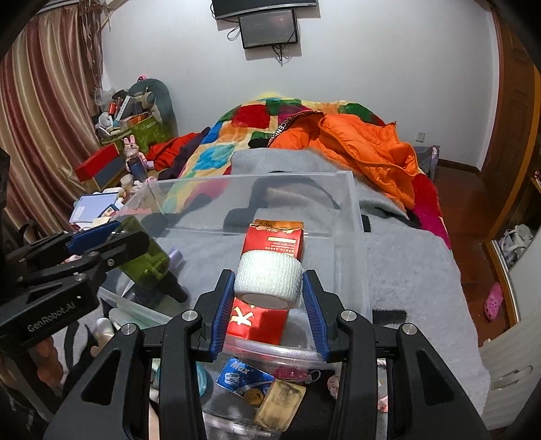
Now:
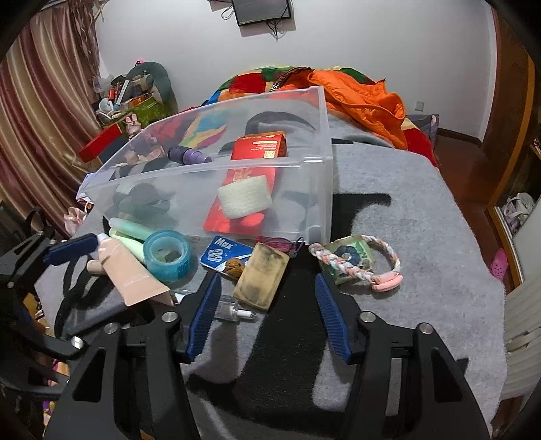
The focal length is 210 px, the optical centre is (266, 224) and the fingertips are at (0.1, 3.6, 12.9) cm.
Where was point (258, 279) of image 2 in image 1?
[278, 411]
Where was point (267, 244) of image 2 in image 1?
[286, 376]
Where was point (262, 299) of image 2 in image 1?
[281, 424]
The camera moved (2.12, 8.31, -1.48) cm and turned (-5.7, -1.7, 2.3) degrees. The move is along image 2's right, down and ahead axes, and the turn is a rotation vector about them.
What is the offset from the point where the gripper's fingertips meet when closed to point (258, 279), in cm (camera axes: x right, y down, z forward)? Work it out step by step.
In image 1: (278, 411)
Lens distortion: too large to triangulate
Depth: about 12.8 cm
Right of the camera = (x - centre x) * depth / focal length = (258 - 266) * 12.8 / 210 = -0.5 cm
Down from the camera = (y - centre y) * depth / focal length = (279 - 224) * 12.8 / 210 = 3.4 cm
From the fingertips = (right, down, depth) - fingertips = (-0.5, 3.4, 12.8) - (0.1, 3.6, 12.9) = (-0.6, -0.2, -0.1) cm
Between the fingers? yes
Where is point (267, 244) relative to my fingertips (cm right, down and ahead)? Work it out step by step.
In image 1: (286, 376)
Lens distortion: too large to triangulate
Depth: about 14.9 cm
Right of the camera = (x - centre x) * depth / focal length = (267 - 266) * 14.9 / 210 = 0.1 cm
Down from the camera = (y - centre y) * depth / focal length = (244 - 224) * 14.9 / 210 = 1.4 cm
From the fingertips = (right, down, depth) - fingertips = (0.1, 1.4, 14.9) - (0.1, 3.6, 12.9) = (0.0, -2.2, 2.0) cm
Between the fingers? no
